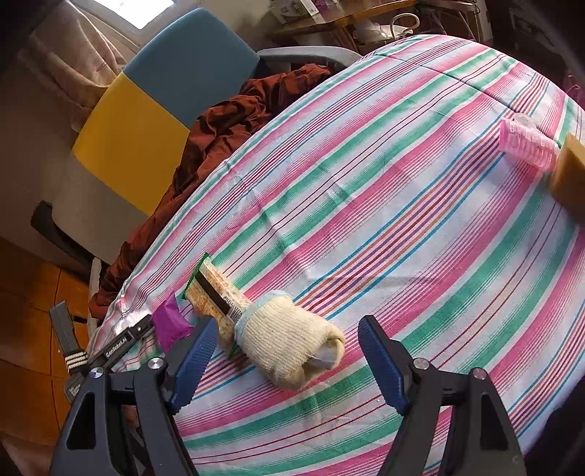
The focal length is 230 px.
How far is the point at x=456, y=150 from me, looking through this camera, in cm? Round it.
15
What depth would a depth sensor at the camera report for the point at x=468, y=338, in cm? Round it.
11
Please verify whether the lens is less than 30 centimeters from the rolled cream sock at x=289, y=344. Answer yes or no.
yes
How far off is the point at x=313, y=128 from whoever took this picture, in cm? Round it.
25
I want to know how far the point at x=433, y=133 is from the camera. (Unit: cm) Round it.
17
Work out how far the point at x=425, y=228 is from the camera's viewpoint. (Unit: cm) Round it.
15
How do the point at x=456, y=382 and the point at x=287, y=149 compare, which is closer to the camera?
point at x=456, y=382
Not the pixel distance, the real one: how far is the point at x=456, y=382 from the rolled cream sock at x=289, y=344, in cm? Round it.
10
